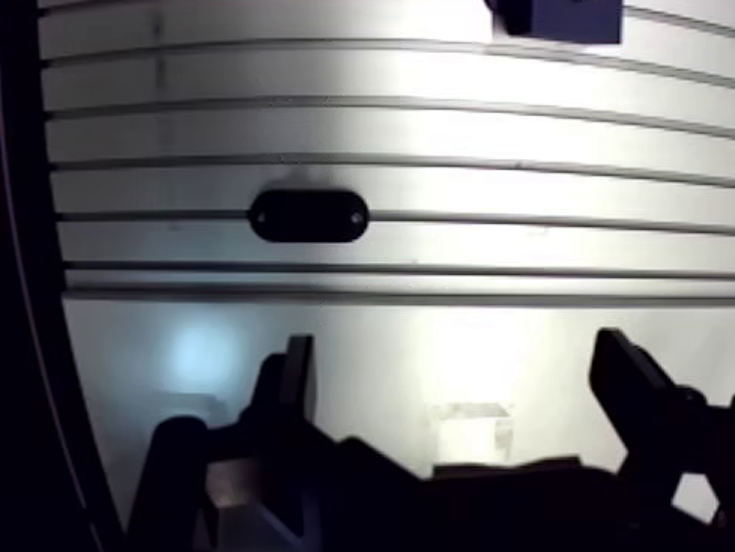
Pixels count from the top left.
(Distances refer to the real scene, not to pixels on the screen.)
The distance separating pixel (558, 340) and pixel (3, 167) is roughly fifty-seven centimetres.
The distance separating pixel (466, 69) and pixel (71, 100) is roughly thirty-five centimetres.
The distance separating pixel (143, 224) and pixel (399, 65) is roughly twenty-seven centimetres.
